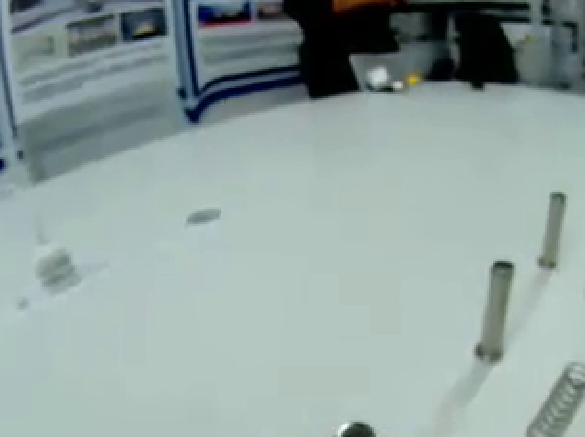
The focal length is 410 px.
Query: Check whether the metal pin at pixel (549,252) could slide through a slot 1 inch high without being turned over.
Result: No
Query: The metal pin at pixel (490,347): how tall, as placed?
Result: Approximately 2.3 inches
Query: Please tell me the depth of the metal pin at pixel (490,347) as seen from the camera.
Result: Approximately 8.1 inches
